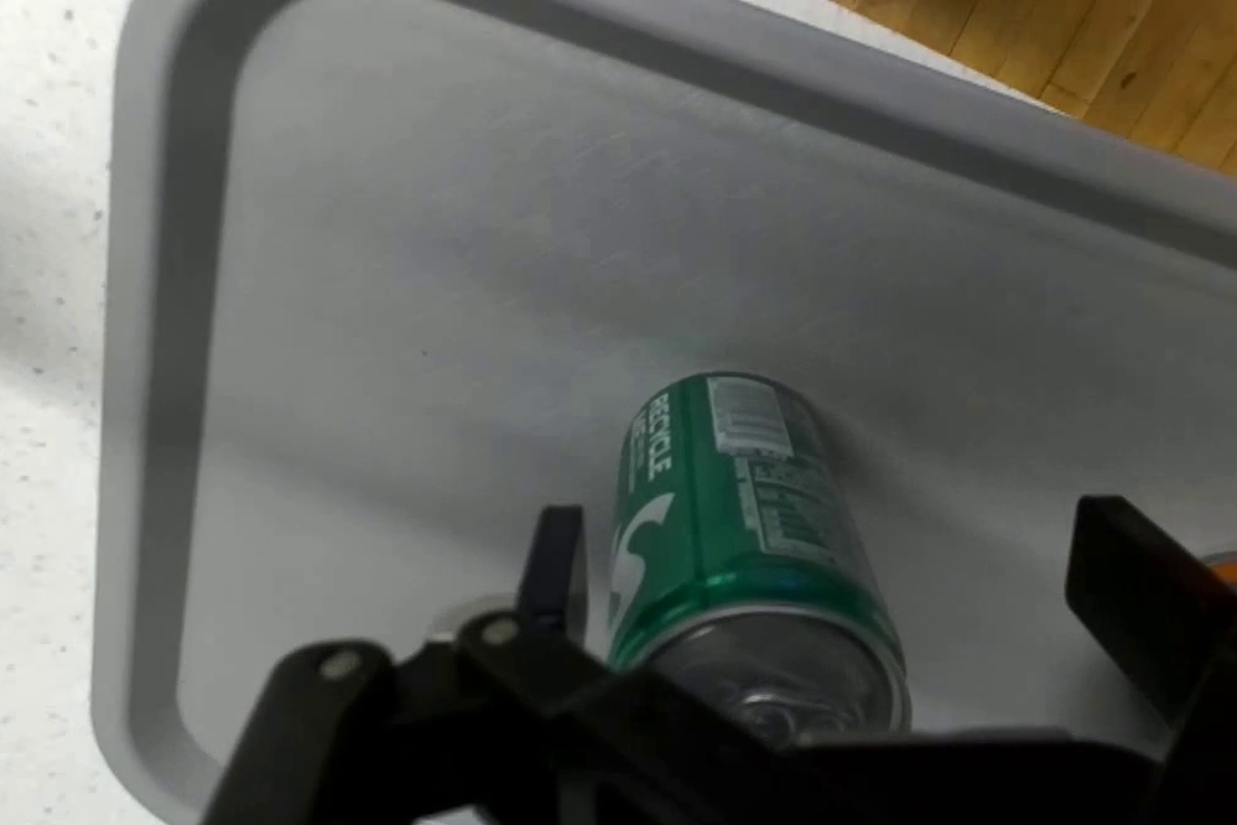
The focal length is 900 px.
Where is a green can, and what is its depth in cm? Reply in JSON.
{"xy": [746, 608], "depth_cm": 15.4}
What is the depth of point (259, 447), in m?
0.258
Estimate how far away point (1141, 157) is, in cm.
20.2
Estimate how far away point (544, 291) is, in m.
0.235
